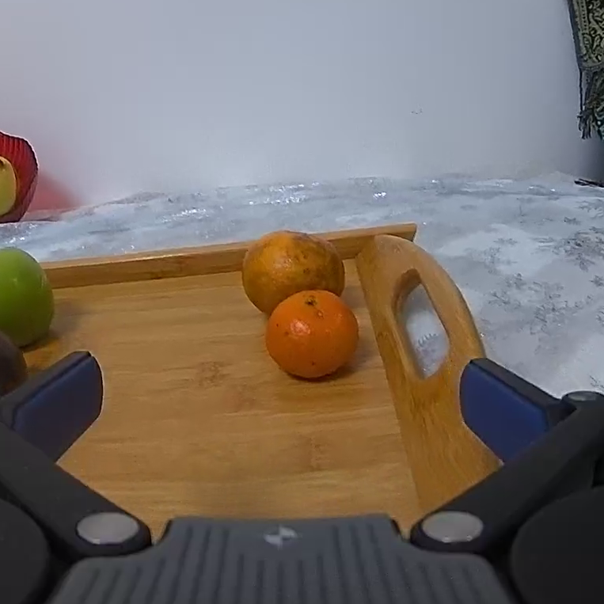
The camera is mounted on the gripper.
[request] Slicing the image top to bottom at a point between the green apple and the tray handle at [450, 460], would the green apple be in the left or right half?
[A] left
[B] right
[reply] [A]
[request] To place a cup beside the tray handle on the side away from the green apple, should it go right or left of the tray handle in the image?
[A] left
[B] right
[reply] [B]
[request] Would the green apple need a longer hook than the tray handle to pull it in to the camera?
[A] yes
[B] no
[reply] [A]
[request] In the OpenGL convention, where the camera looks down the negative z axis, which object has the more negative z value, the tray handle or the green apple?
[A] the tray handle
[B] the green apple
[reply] [B]
